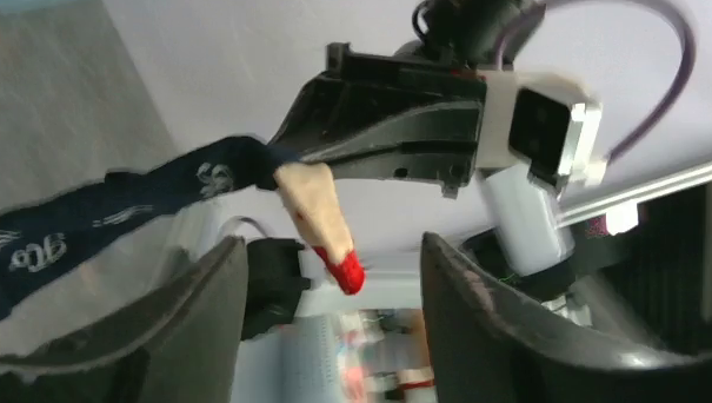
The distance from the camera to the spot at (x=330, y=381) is 79.4cm.
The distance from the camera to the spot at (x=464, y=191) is 88.0cm.
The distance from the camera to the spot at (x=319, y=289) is 50.7cm.
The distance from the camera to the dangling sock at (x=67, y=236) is 18.1cm.
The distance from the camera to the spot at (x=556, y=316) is 9.0cm.
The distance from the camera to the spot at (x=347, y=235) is 21.2cm.
